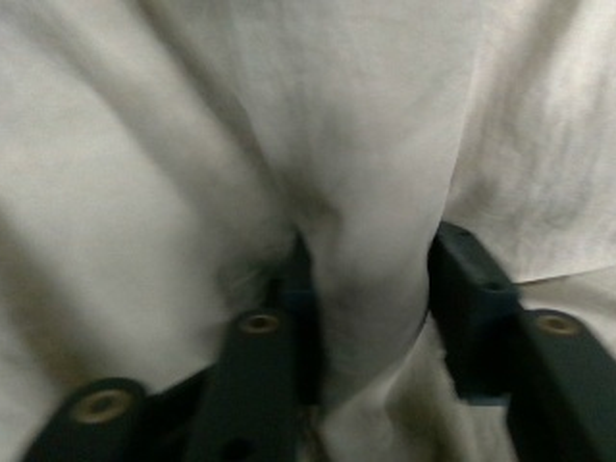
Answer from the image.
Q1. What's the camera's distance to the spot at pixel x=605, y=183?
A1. Roughly 138 millimeters.

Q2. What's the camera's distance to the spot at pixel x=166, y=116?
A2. Roughly 103 millimeters.

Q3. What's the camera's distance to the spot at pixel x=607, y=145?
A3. Roughly 136 millimeters.

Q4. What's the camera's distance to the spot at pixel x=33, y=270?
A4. Roughly 102 millimeters.

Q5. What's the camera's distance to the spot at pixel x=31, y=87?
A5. Roughly 101 millimeters.

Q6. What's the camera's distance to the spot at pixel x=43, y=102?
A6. Roughly 101 millimeters.

